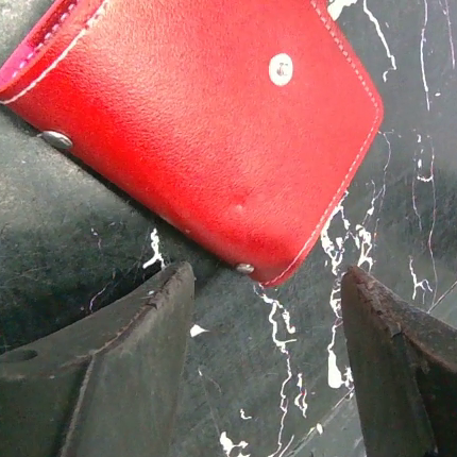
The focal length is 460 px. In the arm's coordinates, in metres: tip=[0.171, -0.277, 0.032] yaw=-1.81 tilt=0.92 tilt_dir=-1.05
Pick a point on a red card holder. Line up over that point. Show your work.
Red card holder: pixel (184, 70)
Where the gripper would land: (255, 263)
Gap right in the image ≈ -0.026 m
Gap up in the image ≈ 0.061 m
Image right, in the arm's axes = (cos(yaw), sin(yaw)) = (cos(-1.81), sin(-1.81)) = (-0.237, -0.972)
Image up, in the arm's axes = (-sin(yaw), cos(yaw)) = (0.972, -0.237)
Move = gap right × image right + gap up × image up = -0.026 × (-0.237, -0.972) + 0.061 × (0.972, -0.237) = (0.065, 0.011) m
Goal = tip + move = (0.171, -0.277) + (0.065, 0.011) = (0.236, -0.266) m
Length of the move = √(0.065² + 0.011²) = 0.066 m
Lined up before moving (within 0.02 m)? 0.066 ≥ 0.02, so no
